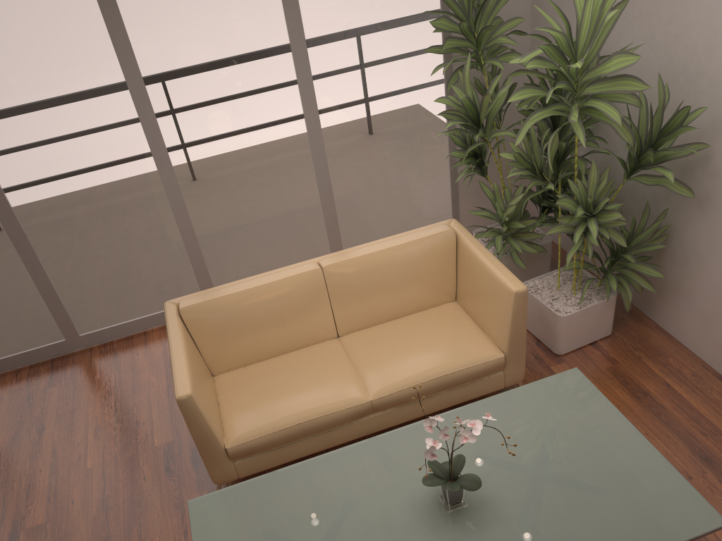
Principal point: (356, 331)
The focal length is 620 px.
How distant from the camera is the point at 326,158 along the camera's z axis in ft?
14.3

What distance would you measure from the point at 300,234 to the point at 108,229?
132 cm

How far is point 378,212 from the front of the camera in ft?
15.5

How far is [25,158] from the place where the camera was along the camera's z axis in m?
3.76

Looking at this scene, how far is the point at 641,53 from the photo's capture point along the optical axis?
3364 millimetres

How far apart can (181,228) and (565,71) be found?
8.72 feet

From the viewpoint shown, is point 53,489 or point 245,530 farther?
point 53,489

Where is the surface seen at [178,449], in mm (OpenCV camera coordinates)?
(-1046, 696, 3659)

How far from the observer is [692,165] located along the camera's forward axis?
326cm

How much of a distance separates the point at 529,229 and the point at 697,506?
2.22 metres

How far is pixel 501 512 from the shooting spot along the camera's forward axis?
237cm

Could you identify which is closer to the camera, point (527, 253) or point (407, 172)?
point (527, 253)

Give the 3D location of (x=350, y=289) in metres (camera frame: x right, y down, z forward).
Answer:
(-0.04, -0.24, 3.51)

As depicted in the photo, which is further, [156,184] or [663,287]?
[156,184]

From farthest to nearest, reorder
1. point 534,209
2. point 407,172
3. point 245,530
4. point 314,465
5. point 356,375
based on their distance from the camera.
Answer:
point 534,209 > point 407,172 > point 356,375 > point 314,465 > point 245,530

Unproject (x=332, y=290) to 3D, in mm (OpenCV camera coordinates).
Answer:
(-135, -227, 3498)

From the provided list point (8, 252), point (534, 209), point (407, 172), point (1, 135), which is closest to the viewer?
point (1, 135)

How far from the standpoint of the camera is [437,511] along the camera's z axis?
242cm

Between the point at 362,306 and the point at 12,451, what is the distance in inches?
92.6

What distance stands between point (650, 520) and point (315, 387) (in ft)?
5.53

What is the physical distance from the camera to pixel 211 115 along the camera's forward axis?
396 centimetres

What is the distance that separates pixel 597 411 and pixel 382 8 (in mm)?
2814

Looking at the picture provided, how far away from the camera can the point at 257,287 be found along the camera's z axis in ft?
11.1
